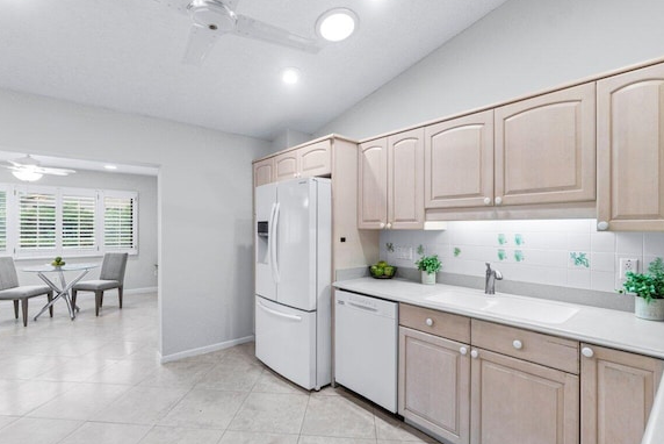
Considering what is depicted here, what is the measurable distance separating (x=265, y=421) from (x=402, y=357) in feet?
3.53

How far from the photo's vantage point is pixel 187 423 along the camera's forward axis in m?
2.22

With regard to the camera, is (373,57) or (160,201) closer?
(373,57)

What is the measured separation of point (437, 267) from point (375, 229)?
68 centimetres

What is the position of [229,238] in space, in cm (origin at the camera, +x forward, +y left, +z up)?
(365, 117, -19)

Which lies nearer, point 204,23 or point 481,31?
point 204,23

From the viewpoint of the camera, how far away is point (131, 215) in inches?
265

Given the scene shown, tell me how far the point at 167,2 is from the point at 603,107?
207cm

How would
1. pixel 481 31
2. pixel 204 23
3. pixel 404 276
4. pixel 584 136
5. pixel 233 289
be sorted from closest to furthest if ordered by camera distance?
pixel 204 23 < pixel 584 136 < pixel 481 31 < pixel 404 276 < pixel 233 289

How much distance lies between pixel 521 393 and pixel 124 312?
5.64 metres

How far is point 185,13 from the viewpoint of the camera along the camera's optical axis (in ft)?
4.37

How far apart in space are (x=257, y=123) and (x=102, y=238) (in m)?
4.92

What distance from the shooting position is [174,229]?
129 inches

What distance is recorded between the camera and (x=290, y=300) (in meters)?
2.78

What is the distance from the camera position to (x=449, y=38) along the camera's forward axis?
266cm

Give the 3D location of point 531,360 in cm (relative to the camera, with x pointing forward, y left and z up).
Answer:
(161, -99, -69)

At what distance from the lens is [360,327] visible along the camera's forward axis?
2.47 metres

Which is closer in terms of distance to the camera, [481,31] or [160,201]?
[481,31]

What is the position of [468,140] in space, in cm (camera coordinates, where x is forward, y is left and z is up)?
(220, -91, 54)

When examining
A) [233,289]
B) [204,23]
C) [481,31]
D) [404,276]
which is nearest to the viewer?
[204,23]

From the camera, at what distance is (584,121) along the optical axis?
1.74 m

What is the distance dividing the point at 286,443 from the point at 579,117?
2548mm

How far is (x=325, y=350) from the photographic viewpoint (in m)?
2.74
